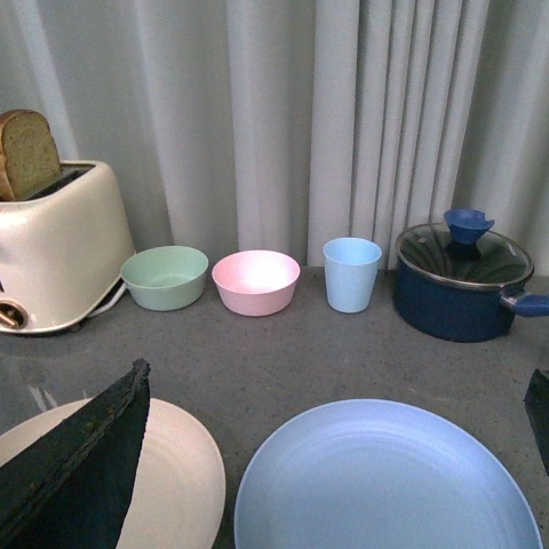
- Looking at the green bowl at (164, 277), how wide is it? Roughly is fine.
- Around 111 millimeters across.
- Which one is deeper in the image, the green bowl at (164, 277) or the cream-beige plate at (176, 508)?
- The green bowl is more distant.
